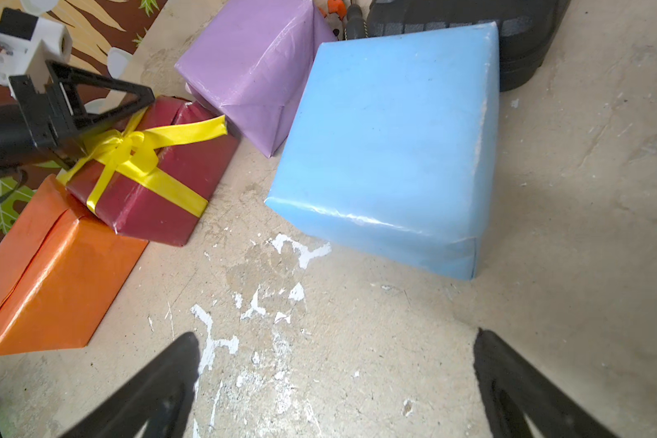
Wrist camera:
**how far up or down should you move the gripper, in its own frame, to line up on the light blue box at <382, 183>? Round it.**
A correction of 2 cm up.

**Could you tell me how far to the left or right the dark red box at <139, 214> is from the fingers? Round it.**
Just about 19 cm to the left.

**The yellow ribbon: nearer than 40 cm to the end effector's fingertips?**
Yes.

**In image terms, is the light blue box at <382, 183> left of the end effector?**
No.

